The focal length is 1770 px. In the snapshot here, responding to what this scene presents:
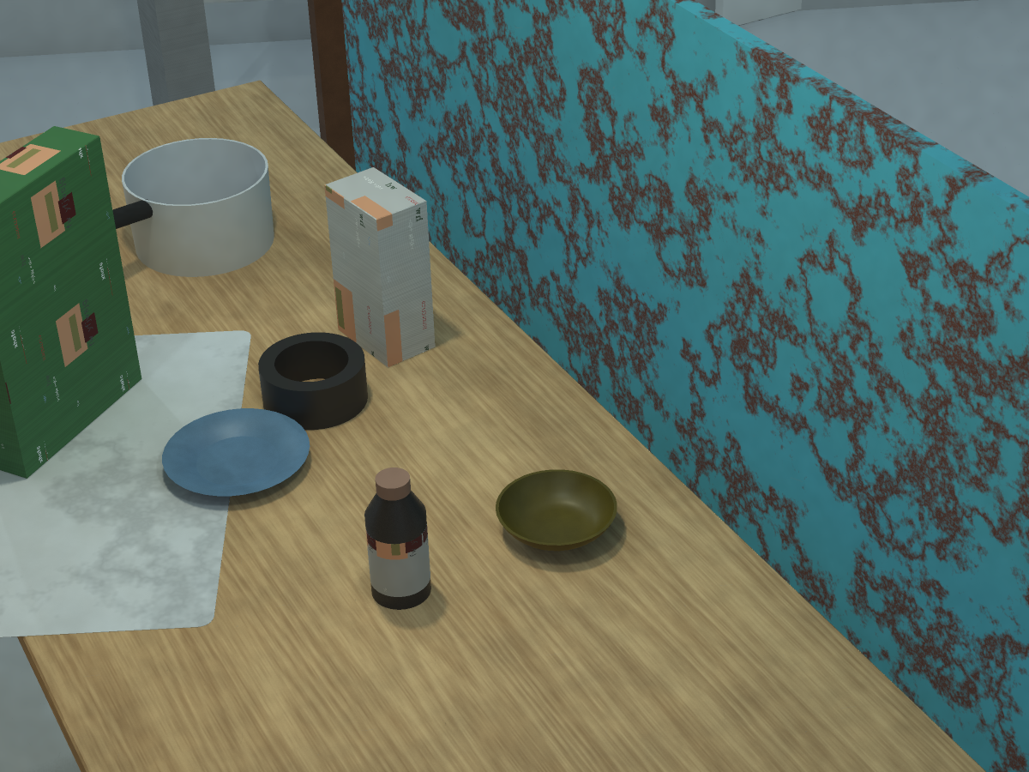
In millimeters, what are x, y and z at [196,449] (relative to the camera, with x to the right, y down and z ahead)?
(-317, 63, 1763)

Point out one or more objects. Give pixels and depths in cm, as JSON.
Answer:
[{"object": "bowl", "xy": [556, 509], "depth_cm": 167.5}]

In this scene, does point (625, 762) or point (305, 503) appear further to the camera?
point (305, 503)

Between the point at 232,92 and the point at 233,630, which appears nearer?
the point at 233,630

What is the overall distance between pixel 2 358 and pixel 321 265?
0.493 m

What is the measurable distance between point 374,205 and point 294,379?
206mm

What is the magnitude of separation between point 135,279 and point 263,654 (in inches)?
26.52

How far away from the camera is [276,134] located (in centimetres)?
235.4

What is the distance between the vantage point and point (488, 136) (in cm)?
220.8

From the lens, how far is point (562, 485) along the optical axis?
1.686 metres

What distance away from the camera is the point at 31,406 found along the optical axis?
171.9 cm

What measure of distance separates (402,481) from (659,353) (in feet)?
1.771

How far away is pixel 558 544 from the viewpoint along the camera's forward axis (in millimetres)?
1597

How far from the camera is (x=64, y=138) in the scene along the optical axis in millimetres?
1713

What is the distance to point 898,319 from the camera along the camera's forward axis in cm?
155.9

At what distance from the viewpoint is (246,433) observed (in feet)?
5.855

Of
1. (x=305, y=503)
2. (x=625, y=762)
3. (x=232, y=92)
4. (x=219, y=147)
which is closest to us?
(x=625, y=762)

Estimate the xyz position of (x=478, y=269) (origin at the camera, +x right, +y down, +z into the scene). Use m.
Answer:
(-0.047, -0.155, 2.359)
